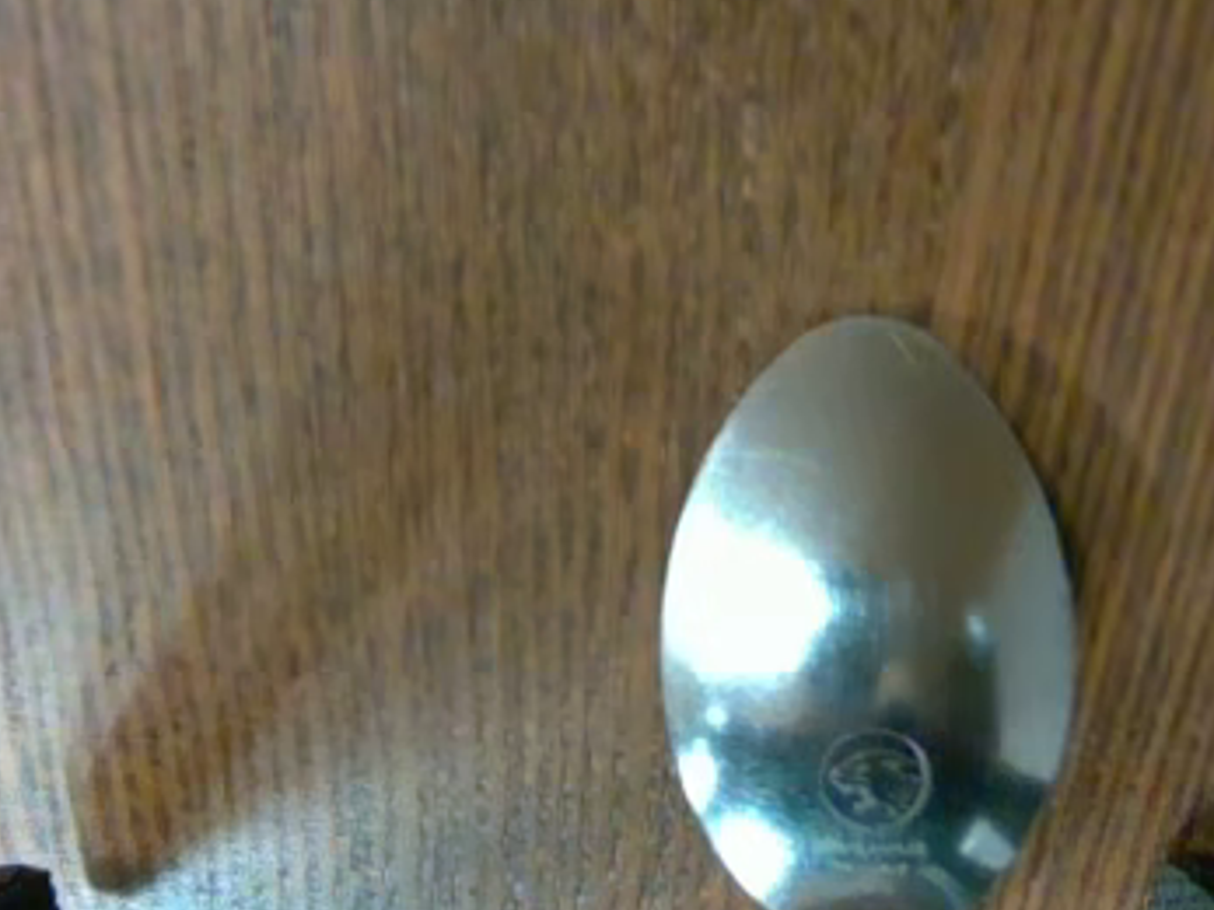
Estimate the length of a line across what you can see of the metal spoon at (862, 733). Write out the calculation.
Actual span ≈ 2.9 cm
Edge pixels: (669, 733), (1068, 733)
Span in pixels = 1068 − 669 = 399 px
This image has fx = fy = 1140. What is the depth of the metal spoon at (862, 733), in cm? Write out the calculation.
Depth = focal length × actual span / span in pixels = 1140 × 2.9 / 399 = 8.3 cm
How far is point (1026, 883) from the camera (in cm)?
9.7
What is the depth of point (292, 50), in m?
0.075
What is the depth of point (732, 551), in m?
0.079
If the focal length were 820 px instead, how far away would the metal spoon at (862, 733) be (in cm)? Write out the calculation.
Depth = focal length × actual span / span in pixels = 820 × 2.9 / 399 = 6.0 cm
